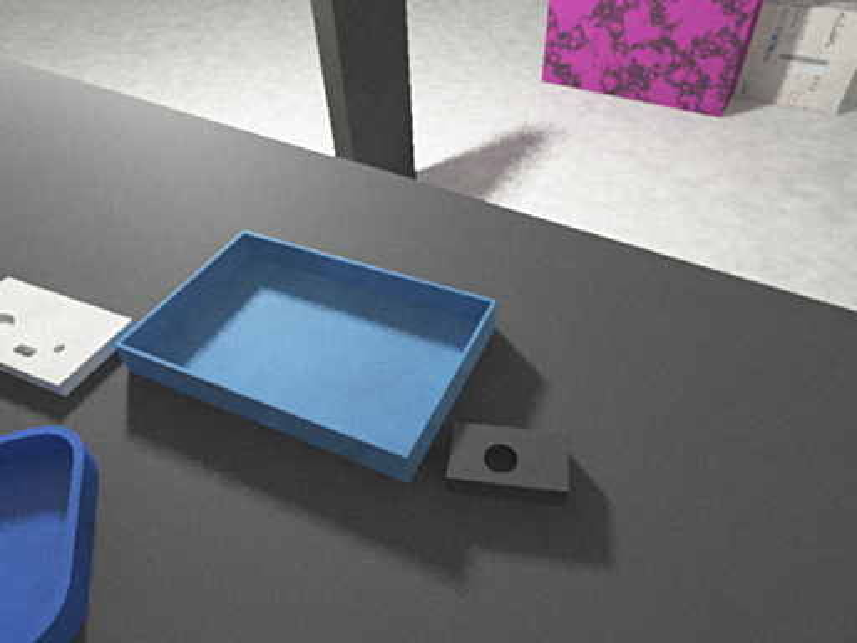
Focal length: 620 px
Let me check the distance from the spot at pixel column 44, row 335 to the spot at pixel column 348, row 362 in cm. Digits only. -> 23.6
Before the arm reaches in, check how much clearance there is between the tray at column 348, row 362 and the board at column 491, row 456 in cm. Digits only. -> 1.2
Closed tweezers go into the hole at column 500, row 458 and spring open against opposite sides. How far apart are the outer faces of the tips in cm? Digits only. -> 2.1
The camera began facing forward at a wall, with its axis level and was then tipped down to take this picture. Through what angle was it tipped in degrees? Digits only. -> 44
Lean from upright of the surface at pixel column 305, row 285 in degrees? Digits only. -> 90
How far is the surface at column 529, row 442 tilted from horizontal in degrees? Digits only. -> 0
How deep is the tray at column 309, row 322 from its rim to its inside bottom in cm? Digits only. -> 2.5
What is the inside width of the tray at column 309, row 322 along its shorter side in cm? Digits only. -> 14.4
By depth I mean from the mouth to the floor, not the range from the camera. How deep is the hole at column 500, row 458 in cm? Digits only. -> 1.2
